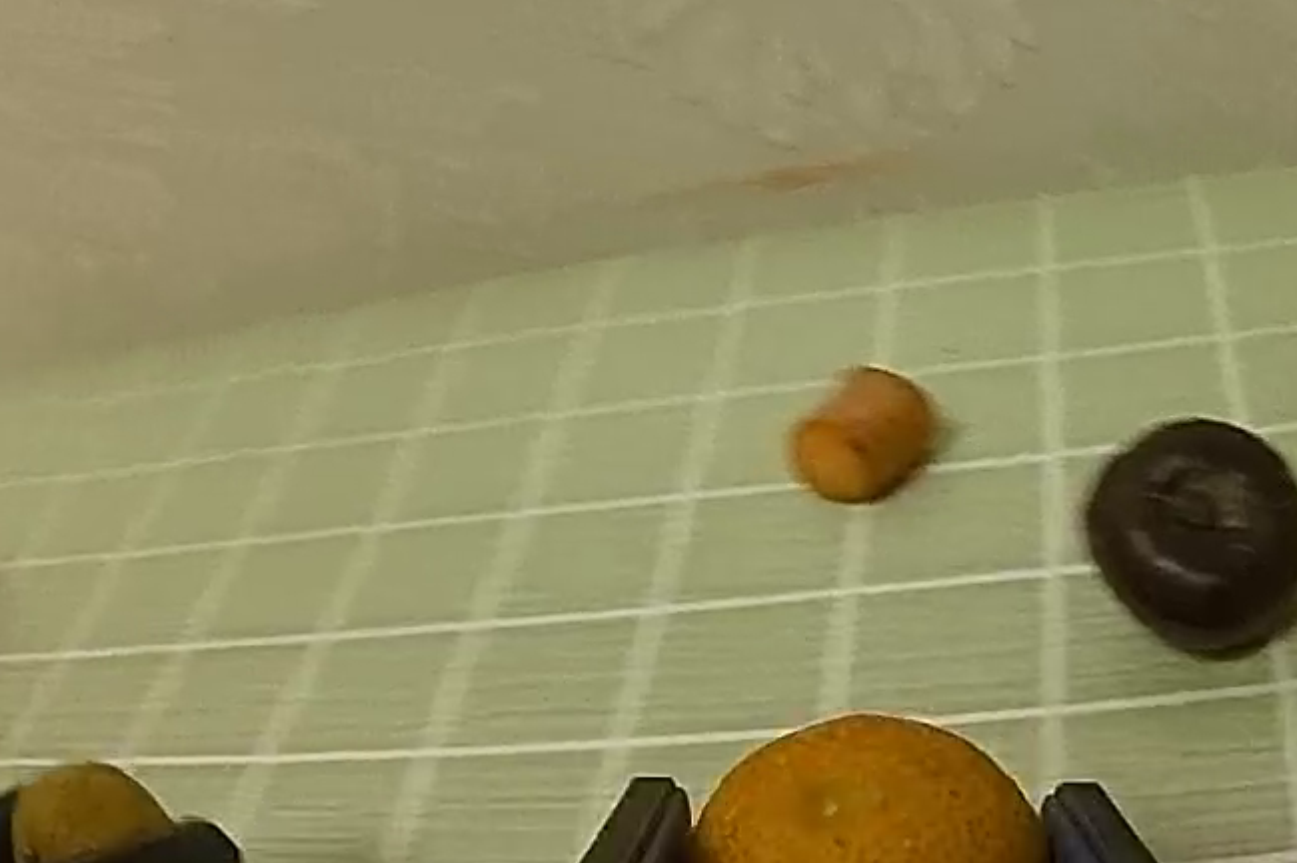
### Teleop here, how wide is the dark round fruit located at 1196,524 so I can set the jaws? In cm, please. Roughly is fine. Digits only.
4

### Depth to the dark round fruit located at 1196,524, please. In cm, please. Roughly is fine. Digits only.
24

